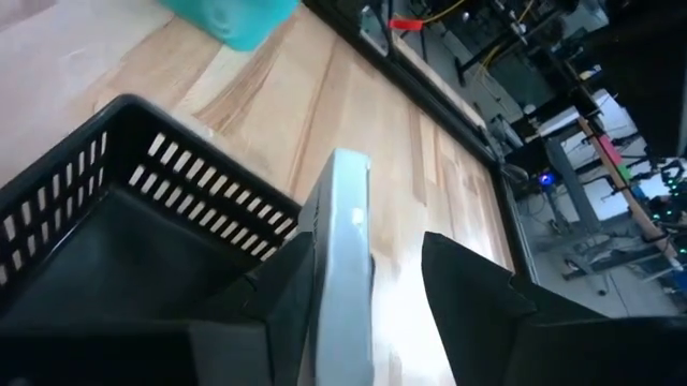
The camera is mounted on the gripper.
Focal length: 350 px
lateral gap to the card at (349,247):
0.8 cm left
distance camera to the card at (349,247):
10.2 cm
